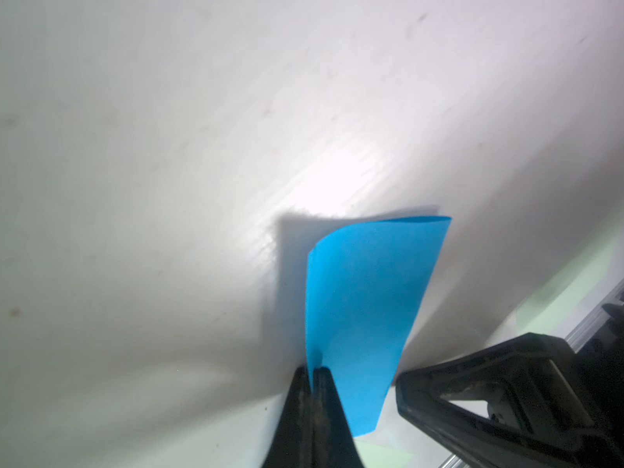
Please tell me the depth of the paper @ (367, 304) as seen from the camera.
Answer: Roughly 9.3 cm from the viewpoint.
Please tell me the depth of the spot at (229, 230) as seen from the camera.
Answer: Roughly 5.8 cm from the viewpoint.
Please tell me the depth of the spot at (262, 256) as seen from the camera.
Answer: Roughly 6.6 cm from the viewpoint.
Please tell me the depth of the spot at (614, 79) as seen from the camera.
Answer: Roughly 9.7 cm from the viewpoint.
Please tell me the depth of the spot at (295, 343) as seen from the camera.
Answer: Roughly 8.9 cm from the viewpoint.
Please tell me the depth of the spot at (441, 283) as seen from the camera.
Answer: Roughly 11.2 cm from the viewpoint.
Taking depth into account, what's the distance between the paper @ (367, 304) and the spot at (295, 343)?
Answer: Somewhere around 2.8 cm.
